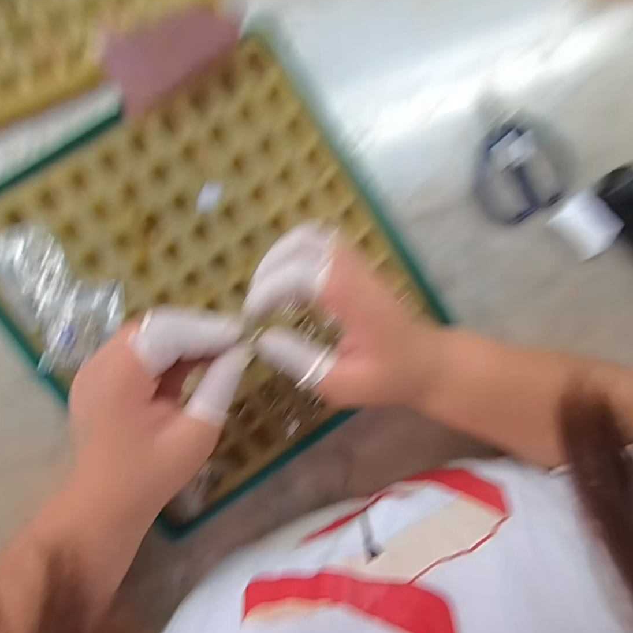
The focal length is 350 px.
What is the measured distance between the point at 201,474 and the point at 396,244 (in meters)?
0.230

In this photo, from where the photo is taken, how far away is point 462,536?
0.661 feet

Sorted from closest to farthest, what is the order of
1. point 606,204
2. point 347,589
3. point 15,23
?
point 347,589
point 15,23
point 606,204

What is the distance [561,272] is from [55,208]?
0.411 meters

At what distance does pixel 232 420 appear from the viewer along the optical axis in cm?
26.1

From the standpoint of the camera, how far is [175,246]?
263 millimetres

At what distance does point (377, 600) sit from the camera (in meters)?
0.183

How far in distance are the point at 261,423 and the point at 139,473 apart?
0.109m

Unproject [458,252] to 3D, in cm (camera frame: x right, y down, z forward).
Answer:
(12.1, -5.2, 30.5)

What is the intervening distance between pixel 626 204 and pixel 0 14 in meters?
0.499

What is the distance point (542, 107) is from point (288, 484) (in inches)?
15.40

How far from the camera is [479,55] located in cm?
32.6

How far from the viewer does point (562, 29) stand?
0.327 meters

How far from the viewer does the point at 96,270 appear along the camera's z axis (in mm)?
253

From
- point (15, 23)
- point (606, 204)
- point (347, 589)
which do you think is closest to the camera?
point (347, 589)

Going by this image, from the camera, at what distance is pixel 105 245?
256 millimetres

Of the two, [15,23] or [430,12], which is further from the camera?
[430,12]

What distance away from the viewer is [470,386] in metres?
0.217

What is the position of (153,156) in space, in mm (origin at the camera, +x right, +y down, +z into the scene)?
(-117, -113, 263)

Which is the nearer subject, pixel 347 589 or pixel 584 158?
pixel 347 589

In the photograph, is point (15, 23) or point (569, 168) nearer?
point (15, 23)

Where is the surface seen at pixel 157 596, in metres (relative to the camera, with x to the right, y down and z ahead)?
(-0.130, 0.230, 0.263)

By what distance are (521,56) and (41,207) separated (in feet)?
1.326
